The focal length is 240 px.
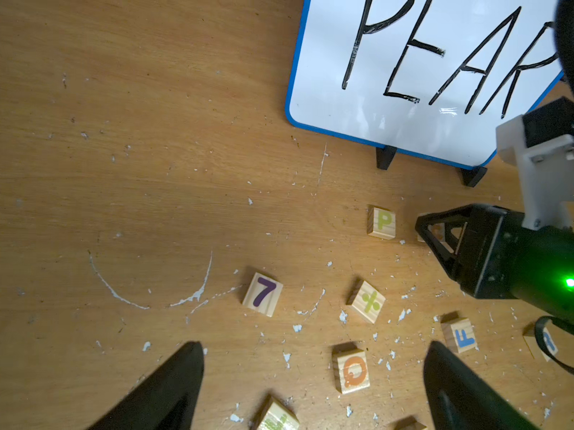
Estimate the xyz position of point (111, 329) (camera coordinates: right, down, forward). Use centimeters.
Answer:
(-14.1, 8.7, 20.6)

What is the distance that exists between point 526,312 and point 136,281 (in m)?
0.476

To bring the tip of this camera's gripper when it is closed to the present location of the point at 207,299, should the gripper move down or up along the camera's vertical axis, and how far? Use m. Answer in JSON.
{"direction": "down", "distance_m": 0.022}

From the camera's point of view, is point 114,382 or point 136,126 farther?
point 136,126

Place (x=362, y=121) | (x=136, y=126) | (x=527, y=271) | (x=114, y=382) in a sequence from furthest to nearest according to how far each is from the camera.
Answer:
(x=362, y=121) > (x=136, y=126) > (x=114, y=382) > (x=527, y=271)

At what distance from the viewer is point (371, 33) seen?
22.8 cm

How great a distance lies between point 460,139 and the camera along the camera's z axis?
0.303 metres

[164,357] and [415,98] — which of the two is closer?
[164,357]

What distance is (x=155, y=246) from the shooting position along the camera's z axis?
0.757 feet

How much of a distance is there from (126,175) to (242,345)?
187 mm

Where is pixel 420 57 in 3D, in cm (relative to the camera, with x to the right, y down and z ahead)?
(14.1, -15.6, 24.4)

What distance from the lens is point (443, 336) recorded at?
26.9cm

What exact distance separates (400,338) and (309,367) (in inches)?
4.24

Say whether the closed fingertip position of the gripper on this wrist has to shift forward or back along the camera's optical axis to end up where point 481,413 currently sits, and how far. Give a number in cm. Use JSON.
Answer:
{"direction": "back", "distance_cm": 3.6}

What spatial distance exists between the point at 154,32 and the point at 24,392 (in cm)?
34.5

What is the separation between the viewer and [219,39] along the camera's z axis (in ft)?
1.055

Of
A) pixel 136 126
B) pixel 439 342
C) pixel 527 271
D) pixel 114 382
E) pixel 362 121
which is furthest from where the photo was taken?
pixel 362 121

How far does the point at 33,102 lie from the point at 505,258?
0.428 metres

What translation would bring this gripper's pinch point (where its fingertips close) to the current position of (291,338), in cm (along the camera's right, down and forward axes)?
(-0.2, 6.1, 13.8)

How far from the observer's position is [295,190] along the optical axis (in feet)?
0.921

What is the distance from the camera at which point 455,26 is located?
0.741 feet

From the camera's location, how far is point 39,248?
21.2cm

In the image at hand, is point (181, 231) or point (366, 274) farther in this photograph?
point (366, 274)

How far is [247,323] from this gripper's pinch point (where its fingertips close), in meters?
0.147

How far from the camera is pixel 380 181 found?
314 mm

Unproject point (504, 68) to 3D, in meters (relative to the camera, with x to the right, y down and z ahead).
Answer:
(0.241, -0.153, 0.249)

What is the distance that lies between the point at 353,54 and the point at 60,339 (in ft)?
1.126
